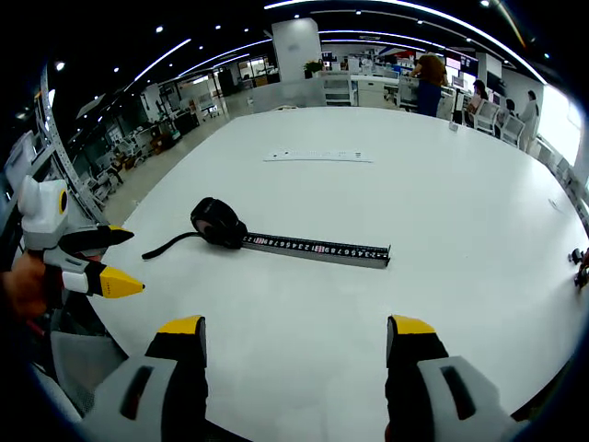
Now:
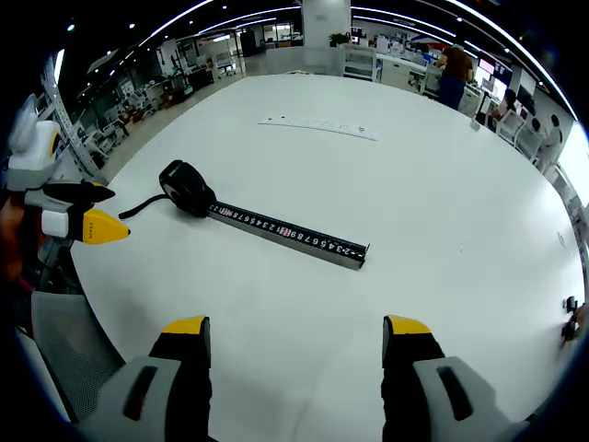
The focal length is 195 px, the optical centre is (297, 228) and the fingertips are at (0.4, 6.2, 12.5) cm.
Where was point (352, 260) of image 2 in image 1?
[379, 261]
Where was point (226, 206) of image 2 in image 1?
[260, 236]
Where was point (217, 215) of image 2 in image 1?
[252, 245]
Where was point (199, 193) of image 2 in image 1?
[233, 226]
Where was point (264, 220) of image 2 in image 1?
[299, 242]
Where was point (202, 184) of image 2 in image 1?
[235, 218]
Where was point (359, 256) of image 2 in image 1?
[384, 257]
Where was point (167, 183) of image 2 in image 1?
[202, 219]
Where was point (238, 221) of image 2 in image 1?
[275, 247]
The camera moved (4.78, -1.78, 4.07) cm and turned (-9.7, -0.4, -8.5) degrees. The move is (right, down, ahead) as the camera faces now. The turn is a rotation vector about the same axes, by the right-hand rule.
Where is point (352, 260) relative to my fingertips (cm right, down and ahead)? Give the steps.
In image 1: (379, 261)
Lens distortion: too large to triangulate
Estimated depth ≈ 21.9 cm
Right of the camera ≈ 6.4 cm
Down from the camera ≈ 3.8 cm
From the fingertips = (right, down, depth) - fingertips = (6.4, 3.8, 21.9) - (0.4, 6.2, 12.5) = (6.0, -2.4, 9.4) cm
If I closed now, would that point be between the fingertips? no
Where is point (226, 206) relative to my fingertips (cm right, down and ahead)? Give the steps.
In image 1: (260, 236)
Lens distortion: small
Corrected for the turn = (260, 236) rotated by (9.7, 0.4, 8.5) degrees = (263, 197)
Shift in x = 263 - 226 = 37 px
Pixels from centre = 263 - 297 = -34 px
Depth = (focal length × move right - pixels from centre × move ahead) / shift = (195 × 4.78 - (-34) × 4.07) / 37 = (932.1 - (-138.38)) / 37 = 1070.48 / 37 = 28.9 cm
Right of the camera ≈ -11.0 cm
Down from the camera ≈ -3.3 cm
From the fingertips = (right, down, depth) - fingertips = (-11.0, -3.3, 28.9) - (0.4, 6.2, 12.5) = (-11.4, -9.5, 16.4) cm
If I closed now, would that point be between the fingertips? no
